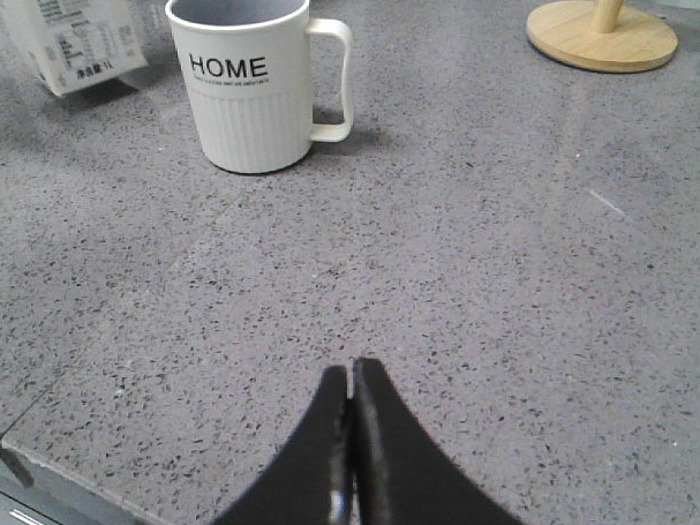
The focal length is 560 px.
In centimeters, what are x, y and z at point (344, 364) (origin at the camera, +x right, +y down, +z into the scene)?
(-0.3, 4.5, 25.3)

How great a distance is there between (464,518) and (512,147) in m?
0.350

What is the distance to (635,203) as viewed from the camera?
0.335 metres

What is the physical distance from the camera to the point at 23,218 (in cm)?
33.5

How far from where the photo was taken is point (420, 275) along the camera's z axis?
294 millimetres

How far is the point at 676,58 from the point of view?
1.560 feet

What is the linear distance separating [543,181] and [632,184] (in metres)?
0.053

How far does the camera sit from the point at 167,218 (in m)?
0.333

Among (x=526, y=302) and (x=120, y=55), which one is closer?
(x=526, y=302)

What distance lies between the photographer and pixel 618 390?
24.2cm

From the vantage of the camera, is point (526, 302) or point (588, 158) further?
point (588, 158)

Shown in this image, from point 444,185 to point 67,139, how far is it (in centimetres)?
26.6

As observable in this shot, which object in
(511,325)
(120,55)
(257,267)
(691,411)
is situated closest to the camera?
(691,411)

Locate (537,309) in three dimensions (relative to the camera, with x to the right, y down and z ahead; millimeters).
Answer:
(91, 23, 275)

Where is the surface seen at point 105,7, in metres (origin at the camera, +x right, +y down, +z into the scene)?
(-0.167, -0.174, 0.387)

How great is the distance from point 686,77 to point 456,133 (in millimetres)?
209

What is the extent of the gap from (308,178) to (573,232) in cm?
16.2

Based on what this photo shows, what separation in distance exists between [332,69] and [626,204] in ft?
0.857

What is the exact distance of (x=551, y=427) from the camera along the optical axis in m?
0.230

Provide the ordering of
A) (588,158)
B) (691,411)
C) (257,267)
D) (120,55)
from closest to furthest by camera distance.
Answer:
(691,411) < (257,267) < (588,158) < (120,55)

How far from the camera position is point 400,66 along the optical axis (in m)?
0.480

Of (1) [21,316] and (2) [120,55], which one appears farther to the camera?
(2) [120,55]

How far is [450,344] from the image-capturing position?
0.855 feet
